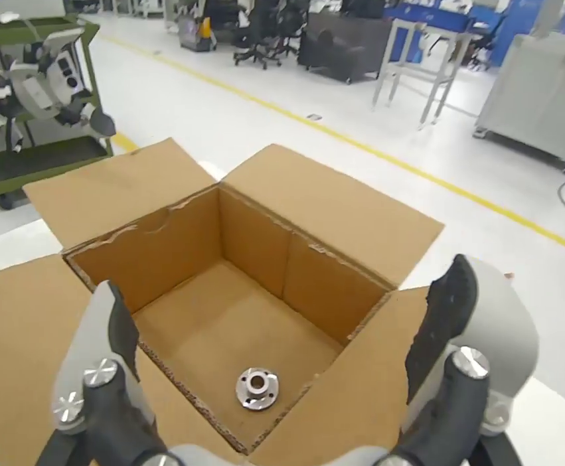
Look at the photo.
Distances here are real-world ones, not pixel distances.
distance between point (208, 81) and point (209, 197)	3.83 m
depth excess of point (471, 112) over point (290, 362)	3.53 m
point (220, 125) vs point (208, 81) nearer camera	point (220, 125)
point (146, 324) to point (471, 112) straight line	4.63 m
